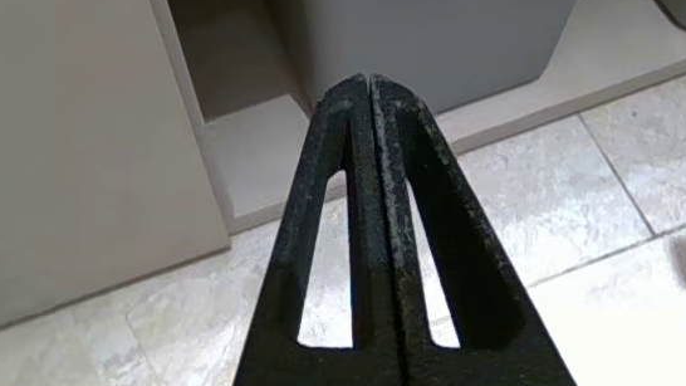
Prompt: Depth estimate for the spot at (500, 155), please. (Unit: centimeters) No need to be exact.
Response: Depth: 81cm.

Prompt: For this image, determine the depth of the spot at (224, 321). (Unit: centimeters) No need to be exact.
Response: 74cm.

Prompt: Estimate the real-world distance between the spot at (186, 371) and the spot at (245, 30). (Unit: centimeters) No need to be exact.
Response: I get 34cm.

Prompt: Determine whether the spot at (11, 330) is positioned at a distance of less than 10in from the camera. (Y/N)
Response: N

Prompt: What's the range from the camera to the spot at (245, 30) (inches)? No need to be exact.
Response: The camera is 32in from the spot at (245, 30).

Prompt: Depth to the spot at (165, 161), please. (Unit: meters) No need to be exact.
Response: Roughly 0.59m from the viewpoint.

